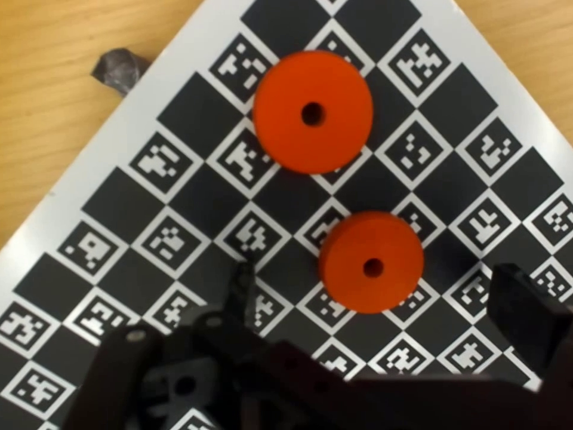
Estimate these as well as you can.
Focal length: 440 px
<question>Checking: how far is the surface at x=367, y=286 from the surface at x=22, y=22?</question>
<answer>approx 5.8 inches</answer>
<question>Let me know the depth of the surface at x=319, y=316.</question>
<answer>Around 6.5 inches.</answer>
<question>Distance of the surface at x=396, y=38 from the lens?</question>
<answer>I'd estimate 5.4 inches.</answer>
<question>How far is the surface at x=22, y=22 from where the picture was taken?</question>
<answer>Its depth is about 5.9 inches.</answer>
